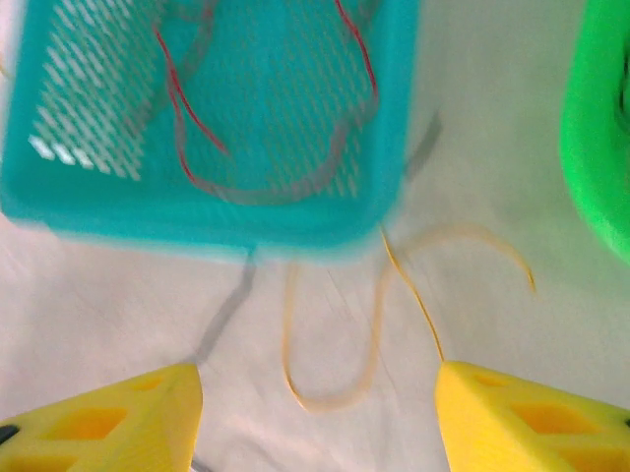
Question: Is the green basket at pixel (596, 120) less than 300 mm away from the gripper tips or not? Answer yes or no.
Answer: Yes.

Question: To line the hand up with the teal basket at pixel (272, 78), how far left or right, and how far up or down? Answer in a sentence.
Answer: For the TCP to aim directly at the teal basket at pixel (272, 78), the required in-plane correction is 33 mm left and 51 mm up.

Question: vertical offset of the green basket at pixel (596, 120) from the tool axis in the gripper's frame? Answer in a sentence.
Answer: The TCP, moving up or down in the gripper's own frame to center on the green basket at pixel (596, 120), needs to go 48 mm up.

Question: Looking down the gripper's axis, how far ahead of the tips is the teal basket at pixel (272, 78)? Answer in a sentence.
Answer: The approach-axis offset between the TCP and the teal basket at pixel (272, 78) is 258 mm.

